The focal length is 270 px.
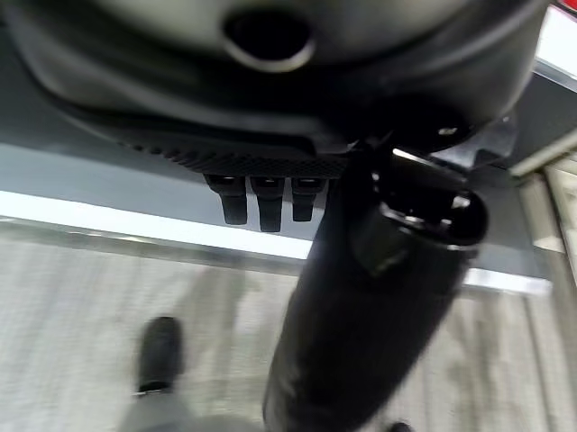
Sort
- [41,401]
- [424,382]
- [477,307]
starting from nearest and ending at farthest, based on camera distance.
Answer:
[41,401], [424,382], [477,307]

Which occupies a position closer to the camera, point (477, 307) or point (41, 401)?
point (41, 401)

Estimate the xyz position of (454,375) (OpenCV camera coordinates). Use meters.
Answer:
(0.372, 0.361, 0.664)

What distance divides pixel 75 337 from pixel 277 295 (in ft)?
1.189

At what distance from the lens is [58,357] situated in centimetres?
45.5

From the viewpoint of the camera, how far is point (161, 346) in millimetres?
474

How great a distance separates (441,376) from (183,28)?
80.5 centimetres

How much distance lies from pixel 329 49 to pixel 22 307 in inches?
25.96

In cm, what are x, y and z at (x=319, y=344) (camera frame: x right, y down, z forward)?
(0.5, 3.2, 7.4)

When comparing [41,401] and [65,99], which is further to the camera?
[41,401]

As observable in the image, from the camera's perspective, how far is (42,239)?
1.654 ft

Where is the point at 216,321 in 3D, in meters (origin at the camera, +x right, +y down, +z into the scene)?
(-0.168, 0.188, 0.543)

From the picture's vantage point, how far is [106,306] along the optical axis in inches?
19.67

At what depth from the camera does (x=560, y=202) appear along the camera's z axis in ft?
2.344

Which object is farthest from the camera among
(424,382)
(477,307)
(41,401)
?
(477,307)

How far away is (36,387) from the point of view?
43.4cm

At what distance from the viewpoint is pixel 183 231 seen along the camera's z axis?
49.6cm

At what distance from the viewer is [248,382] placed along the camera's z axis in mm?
523

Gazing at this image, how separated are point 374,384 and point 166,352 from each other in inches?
19.64

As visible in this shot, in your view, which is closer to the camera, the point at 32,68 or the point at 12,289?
the point at 32,68

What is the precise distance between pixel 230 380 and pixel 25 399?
32.1 centimetres

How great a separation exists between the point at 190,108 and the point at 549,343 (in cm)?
108.3

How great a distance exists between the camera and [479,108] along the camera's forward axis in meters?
0.052
